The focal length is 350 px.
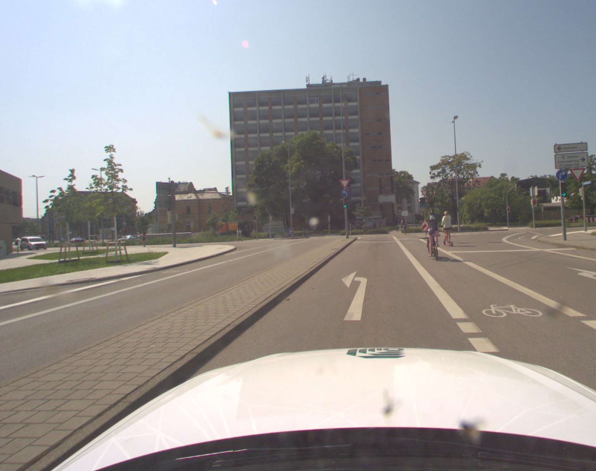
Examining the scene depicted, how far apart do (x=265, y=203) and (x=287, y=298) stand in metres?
62.4

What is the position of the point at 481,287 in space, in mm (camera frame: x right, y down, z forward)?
(3955, 1129, 6949)

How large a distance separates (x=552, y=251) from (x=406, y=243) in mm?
8688

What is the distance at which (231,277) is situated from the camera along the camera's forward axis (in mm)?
10634

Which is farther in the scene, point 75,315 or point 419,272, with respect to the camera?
point 419,272

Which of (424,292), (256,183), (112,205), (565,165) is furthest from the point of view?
(256,183)

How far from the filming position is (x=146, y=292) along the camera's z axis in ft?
31.2

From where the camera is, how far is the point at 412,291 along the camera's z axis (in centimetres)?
707

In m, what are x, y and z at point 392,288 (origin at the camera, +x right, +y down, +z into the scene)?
(2.11, 1.15, 7.48)

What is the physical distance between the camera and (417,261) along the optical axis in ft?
39.1

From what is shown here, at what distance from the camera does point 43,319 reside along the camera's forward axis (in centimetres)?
742

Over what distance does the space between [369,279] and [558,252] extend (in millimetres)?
9812

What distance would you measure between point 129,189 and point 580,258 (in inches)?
833

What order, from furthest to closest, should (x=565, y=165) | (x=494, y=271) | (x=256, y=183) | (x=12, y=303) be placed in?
(x=256, y=183) > (x=565, y=165) > (x=12, y=303) > (x=494, y=271)

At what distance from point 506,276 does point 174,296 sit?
7.90 m

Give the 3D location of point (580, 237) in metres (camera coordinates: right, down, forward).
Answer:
(15.98, 0.18, 16.96)

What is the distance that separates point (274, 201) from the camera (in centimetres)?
6636

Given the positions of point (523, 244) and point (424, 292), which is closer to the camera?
point (424, 292)

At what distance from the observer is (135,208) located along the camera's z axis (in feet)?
66.6

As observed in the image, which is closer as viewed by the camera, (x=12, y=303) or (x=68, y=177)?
(x=12, y=303)

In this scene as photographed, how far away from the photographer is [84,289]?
1121 cm

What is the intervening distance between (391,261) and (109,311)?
823 centimetres

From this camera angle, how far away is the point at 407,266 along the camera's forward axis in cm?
1085
